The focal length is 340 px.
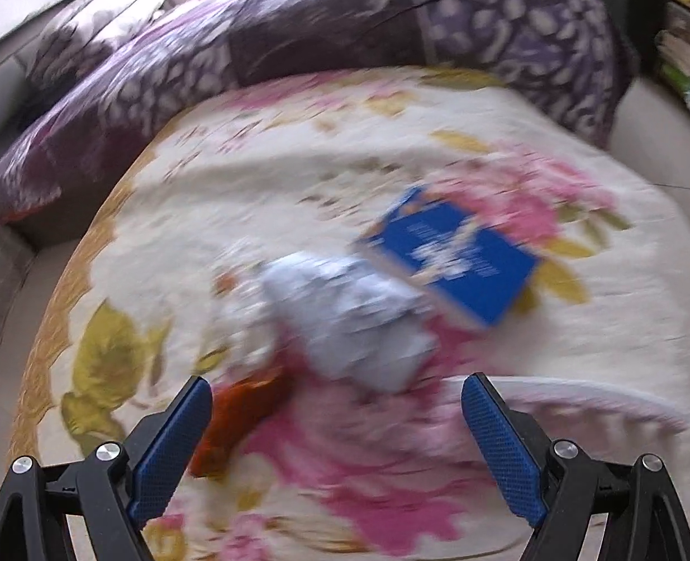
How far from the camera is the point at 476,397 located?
100 millimetres

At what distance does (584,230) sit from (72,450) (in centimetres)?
41.0

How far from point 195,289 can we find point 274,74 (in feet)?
1.07

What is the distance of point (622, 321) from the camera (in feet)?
0.49

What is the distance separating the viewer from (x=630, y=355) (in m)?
0.14

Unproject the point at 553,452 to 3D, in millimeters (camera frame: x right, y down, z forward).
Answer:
(51, 42, 65)

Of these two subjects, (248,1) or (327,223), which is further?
(248,1)

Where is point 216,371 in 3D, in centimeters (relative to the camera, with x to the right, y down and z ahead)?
(-7.9, 5.6, 19.7)

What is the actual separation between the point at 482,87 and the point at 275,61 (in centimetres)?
26.6

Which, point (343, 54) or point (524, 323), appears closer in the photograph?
point (524, 323)

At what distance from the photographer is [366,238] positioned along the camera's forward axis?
0.646 feet

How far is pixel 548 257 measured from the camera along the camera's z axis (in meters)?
0.18

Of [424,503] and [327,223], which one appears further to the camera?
[327,223]

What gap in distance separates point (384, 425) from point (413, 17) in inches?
16.95

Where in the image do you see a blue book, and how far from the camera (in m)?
[450,253], 0.179 m

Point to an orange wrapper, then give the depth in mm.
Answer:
(238, 415), 165 mm

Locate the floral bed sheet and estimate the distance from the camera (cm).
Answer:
(288, 187), 26.2 cm

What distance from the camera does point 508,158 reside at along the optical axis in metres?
0.23

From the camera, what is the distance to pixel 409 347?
0.499 ft

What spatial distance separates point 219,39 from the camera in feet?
1.24
